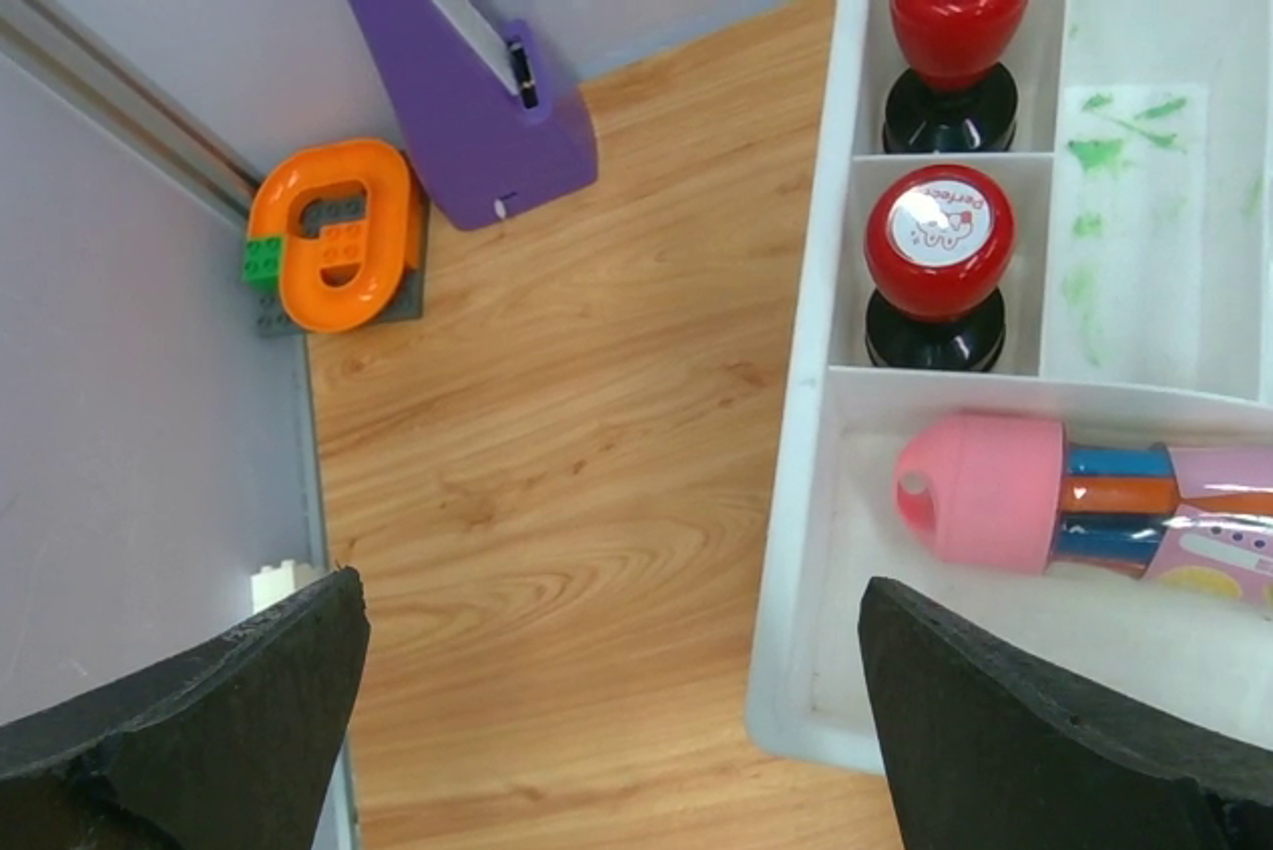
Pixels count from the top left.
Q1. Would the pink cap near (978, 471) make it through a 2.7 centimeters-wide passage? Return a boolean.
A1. False

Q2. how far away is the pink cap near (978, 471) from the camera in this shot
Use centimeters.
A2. I'd say 22.3 centimeters.

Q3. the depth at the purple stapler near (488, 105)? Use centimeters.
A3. Its depth is about 49.5 centimeters.

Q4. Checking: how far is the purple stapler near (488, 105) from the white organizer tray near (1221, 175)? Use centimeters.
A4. Best guess: 37.3 centimeters.

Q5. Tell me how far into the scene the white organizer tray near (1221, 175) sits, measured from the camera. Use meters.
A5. Roughly 0.253 meters from the viewpoint.

